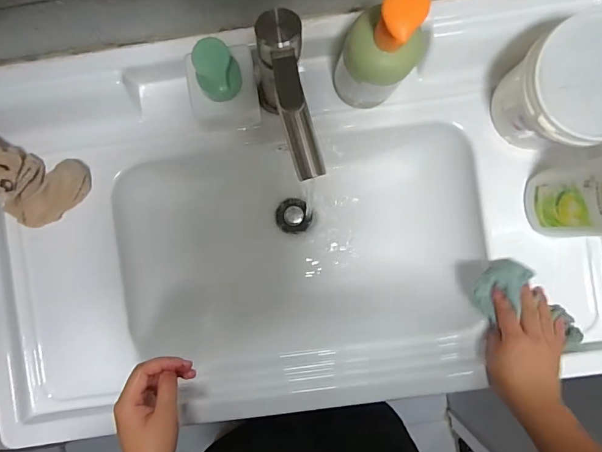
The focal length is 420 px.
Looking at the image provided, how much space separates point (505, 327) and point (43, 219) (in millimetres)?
573

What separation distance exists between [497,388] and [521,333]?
0.07 meters

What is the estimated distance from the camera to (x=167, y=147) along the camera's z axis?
57.2cm

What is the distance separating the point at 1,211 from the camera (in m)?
0.51

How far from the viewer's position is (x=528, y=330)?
0.49 m

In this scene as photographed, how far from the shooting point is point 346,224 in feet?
2.21

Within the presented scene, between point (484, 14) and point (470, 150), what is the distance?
0.15 m

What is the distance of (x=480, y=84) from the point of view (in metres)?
0.54

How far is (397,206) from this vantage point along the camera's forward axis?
0.65m

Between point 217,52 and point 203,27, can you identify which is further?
point 203,27

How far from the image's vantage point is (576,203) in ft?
1.49

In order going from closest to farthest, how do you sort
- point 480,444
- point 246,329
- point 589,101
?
point 589,101 → point 246,329 → point 480,444

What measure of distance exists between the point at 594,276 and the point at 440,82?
1.016ft

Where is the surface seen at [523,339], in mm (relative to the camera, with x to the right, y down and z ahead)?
(250, 129, 484)

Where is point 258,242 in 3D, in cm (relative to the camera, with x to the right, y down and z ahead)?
(-6.8, 2.7, 66.0)

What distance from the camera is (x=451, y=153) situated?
1.888 feet

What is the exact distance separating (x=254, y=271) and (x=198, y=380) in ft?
0.63

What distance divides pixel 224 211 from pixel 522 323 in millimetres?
417

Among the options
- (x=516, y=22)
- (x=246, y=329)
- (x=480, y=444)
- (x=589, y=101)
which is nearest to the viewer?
(x=589, y=101)

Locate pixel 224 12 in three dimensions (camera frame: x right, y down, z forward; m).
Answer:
(-0.087, -0.240, 0.478)

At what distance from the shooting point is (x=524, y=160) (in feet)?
1.80

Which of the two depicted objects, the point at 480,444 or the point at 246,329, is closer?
the point at 246,329

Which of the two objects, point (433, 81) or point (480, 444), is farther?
point (480, 444)
